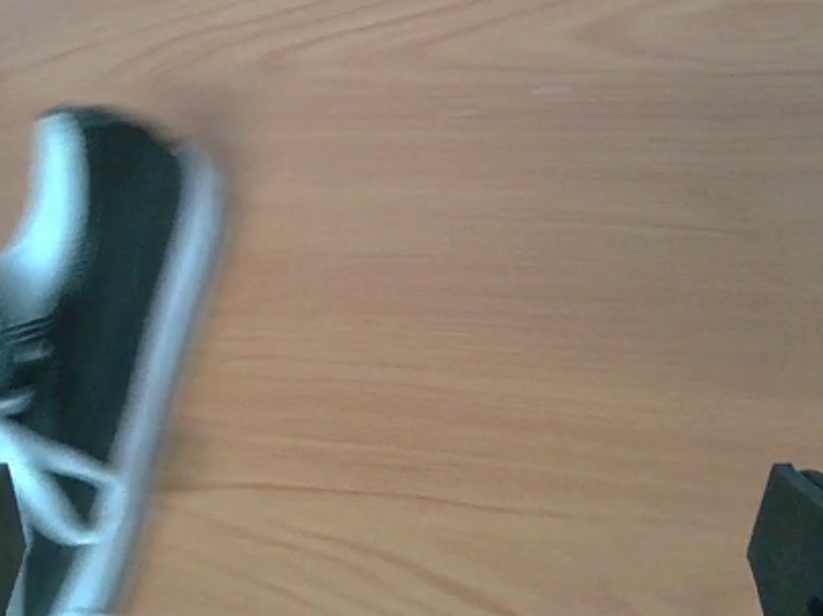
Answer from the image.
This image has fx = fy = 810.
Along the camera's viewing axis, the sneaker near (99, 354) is 29.5 centimeters out.
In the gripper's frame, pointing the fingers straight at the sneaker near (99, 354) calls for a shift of 10.6 centimeters to the left and 9.8 centimeters down.
